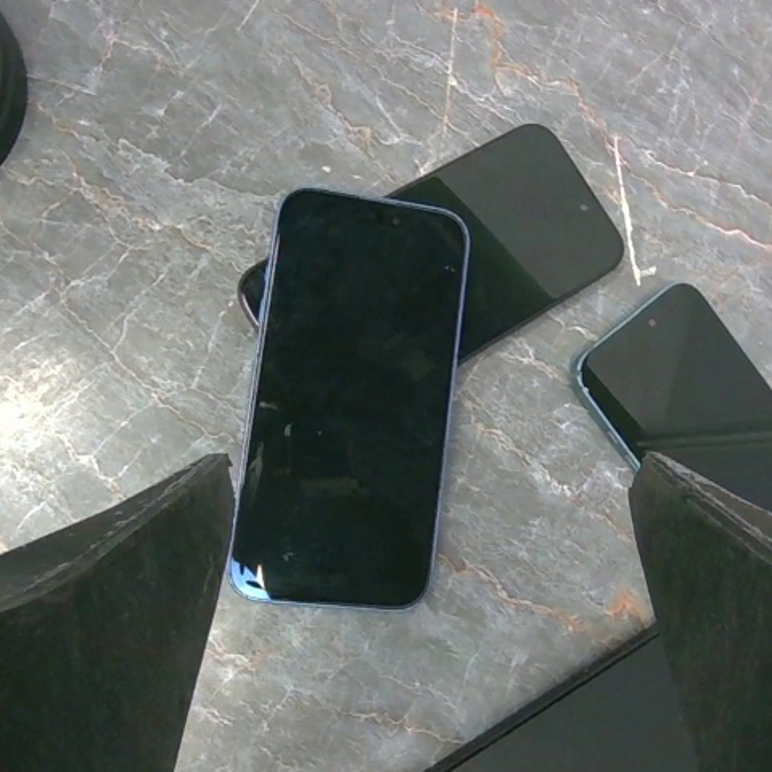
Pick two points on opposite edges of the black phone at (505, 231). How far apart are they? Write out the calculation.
Actual size ≈ 7.1 cm
Edge pixels: (464, 156), (548, 310)
Size in pixels = √((548 - 464)² + (310 - 156)²) = 175 px
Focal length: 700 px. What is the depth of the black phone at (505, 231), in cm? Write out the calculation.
Depth = focal length × actual size / size in pixels = 700 × 7.1 / 175 = 28.4 cm
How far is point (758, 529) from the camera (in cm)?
9.9
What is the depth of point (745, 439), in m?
0.28
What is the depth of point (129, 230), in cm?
25.4
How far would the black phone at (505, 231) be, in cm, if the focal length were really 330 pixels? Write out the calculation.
Depth = focal length × actual size / size in pixels = 330 × 7.1 / 175 = 13.4 cm
